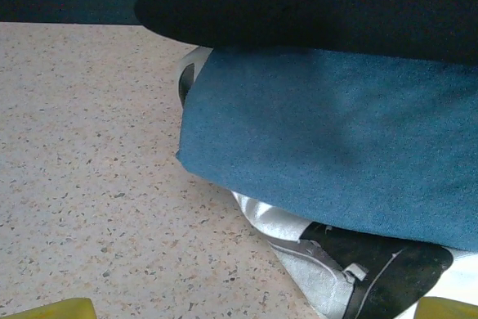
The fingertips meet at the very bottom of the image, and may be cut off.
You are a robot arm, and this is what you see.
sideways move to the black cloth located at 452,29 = 3 in to the right.
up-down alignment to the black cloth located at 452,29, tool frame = 3 in up.
